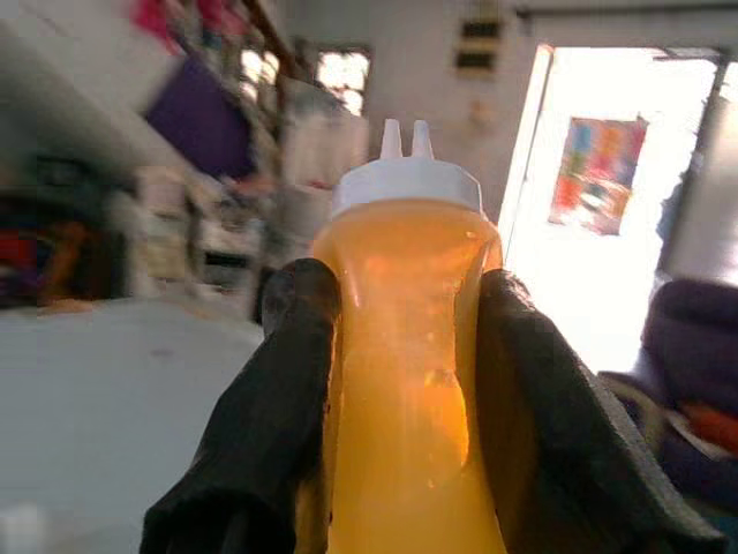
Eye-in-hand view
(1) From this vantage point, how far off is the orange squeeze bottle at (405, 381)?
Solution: From the look of it, the orange squeeze bottle at (405, 381) is 8.2 centimeters from the camera.
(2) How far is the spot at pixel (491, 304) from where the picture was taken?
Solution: The scene depth at the spot at pixel (491, 304) is 8.5 centimeters.
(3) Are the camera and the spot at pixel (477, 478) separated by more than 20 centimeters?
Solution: no
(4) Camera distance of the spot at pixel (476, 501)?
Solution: The distance between the camera and the spot at pixel (476, 501) comes out to 7.5 centimeters.
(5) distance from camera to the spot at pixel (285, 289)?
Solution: The depth of the spot at pixel (285, 289) is 8.7 centimeters.
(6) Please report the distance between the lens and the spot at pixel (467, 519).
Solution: The depth of the spot at pixel (467, 519) is 7.4 centimeters.
